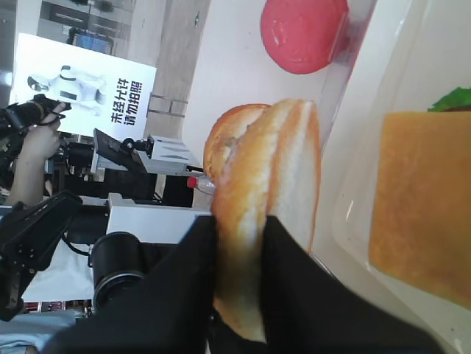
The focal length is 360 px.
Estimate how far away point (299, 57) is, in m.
0.309
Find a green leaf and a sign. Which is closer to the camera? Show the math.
Green leaf: pixel (458, 97), depth ≈ 20.0 cm
Sign: pixel (107, 88), depth ≈ 270.7 cm
Comparison: 20.0 < 270.7
Closer: green leaf
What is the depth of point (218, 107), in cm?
57.9
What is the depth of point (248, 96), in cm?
49.2
